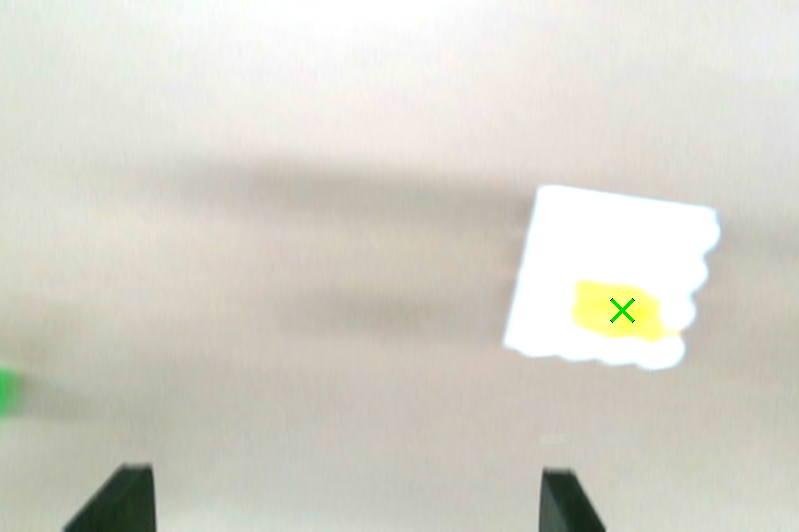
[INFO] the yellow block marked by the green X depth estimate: 51 cm
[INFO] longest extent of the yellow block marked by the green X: 9 cm
